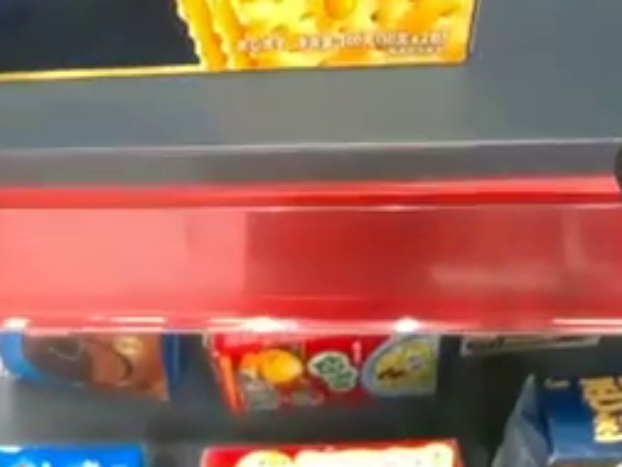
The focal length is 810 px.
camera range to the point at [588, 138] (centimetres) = 19.9
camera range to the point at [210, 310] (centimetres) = 21.9
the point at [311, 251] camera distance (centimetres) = 20.6
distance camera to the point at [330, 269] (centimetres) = 21.0
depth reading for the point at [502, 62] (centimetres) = 21.3
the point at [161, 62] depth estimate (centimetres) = 21.1
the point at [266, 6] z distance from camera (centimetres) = 19.4
